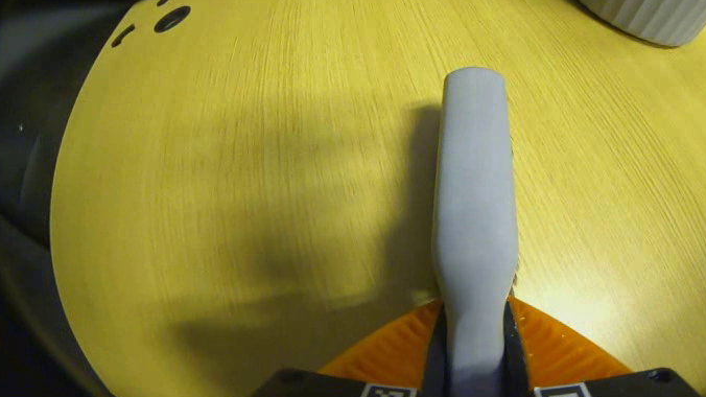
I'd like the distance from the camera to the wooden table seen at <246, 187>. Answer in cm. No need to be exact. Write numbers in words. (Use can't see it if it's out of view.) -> twenty-one centimetres
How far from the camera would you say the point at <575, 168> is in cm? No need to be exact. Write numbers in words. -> eighteen centimetres
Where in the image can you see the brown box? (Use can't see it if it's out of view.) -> can't see it
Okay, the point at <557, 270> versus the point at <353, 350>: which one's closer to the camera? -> the point at <353, 350>
